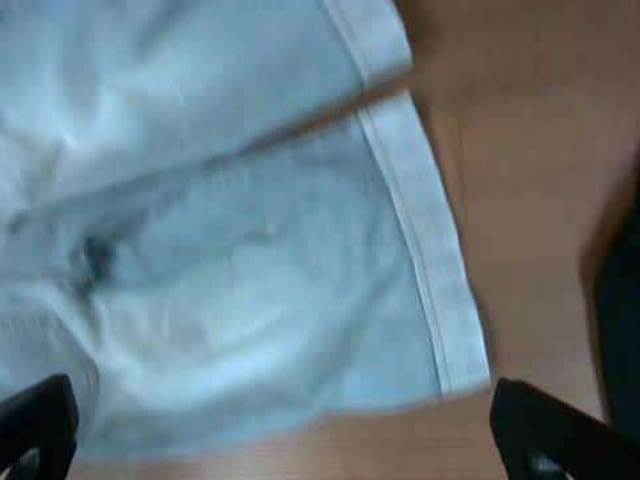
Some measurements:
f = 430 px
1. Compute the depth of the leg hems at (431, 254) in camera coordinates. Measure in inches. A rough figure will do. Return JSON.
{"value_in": 12}
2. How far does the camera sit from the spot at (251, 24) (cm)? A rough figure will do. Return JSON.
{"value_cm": 30}
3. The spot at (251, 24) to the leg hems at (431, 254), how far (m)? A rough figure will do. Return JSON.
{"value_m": 0.20}
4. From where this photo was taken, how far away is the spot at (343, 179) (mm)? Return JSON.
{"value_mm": 300}
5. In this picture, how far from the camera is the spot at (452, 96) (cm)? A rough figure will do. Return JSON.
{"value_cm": 28}
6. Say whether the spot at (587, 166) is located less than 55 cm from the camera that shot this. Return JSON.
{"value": true}
